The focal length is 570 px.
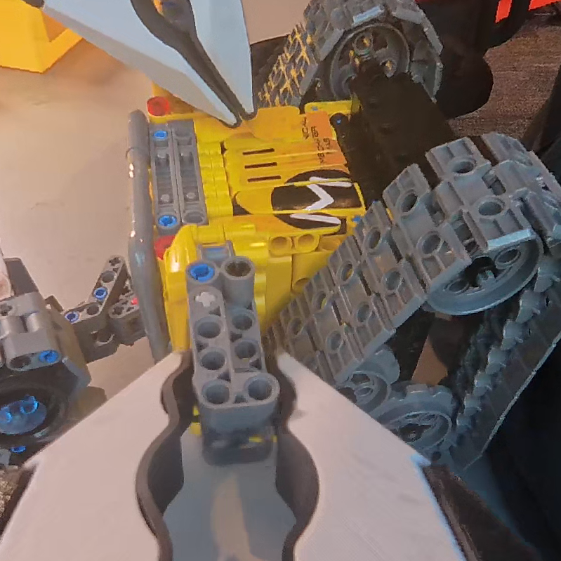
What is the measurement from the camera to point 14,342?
0.159m

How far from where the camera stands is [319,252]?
174 mm

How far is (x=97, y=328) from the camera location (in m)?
0.208

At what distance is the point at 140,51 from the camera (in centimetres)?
18.7

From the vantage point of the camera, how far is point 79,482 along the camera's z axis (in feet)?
0.278

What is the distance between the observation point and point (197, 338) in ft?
0.392

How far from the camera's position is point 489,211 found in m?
0.141

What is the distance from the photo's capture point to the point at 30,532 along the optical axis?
0.073 meters
